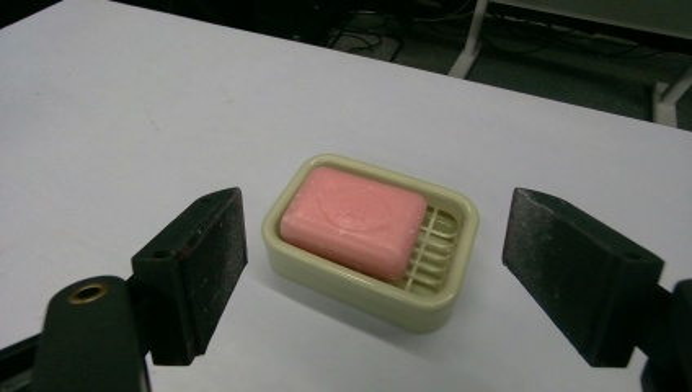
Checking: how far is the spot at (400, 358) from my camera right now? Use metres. Approximately 0.198m
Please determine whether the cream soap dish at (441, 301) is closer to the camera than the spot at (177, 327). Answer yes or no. No
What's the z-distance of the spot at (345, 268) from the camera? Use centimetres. Approximately 19.8cm
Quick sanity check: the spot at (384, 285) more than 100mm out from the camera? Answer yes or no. Yes
